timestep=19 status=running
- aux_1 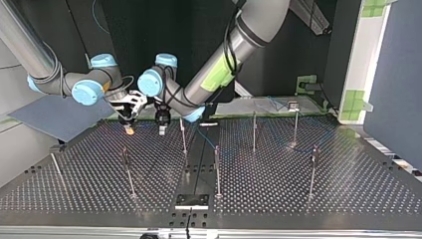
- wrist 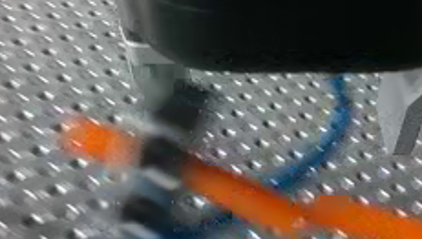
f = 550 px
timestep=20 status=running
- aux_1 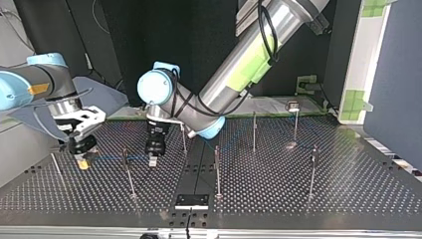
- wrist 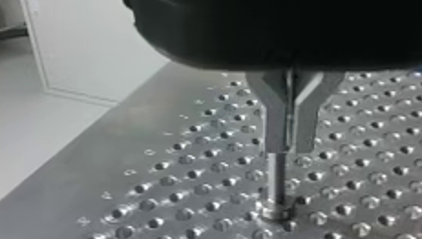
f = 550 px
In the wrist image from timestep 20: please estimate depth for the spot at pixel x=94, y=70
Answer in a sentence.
The depth is 171 cm.
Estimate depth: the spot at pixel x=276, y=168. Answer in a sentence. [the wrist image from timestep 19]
The camera is 30 cm from the spot at pixel x=276, y=168.
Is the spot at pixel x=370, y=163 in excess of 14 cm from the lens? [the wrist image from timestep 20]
Yes
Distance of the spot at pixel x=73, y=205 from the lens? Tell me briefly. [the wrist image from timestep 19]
Approximately 25 cm.
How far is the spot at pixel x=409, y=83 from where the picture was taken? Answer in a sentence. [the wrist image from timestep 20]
It's 36 cm away.
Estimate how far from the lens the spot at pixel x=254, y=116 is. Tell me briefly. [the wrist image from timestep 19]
Maybe 33 cm.
